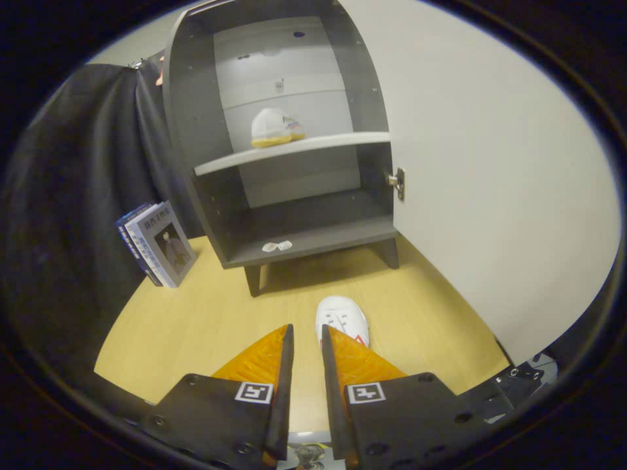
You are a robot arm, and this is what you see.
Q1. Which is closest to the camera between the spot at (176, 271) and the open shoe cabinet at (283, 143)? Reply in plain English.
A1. The closer one is the open shoe cabinet at (283, 143).

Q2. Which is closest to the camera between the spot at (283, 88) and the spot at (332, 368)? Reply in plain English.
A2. The closer one is the spot at (332, 368).

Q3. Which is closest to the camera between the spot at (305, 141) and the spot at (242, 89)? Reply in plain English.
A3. The closer one is the spot at (305, 141).

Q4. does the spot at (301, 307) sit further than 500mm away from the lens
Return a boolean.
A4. false

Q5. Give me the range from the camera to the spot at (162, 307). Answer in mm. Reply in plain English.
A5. 414mm.

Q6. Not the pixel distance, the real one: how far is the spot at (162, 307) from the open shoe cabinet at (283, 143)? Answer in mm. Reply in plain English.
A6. Roughly 514mm in a straight line.

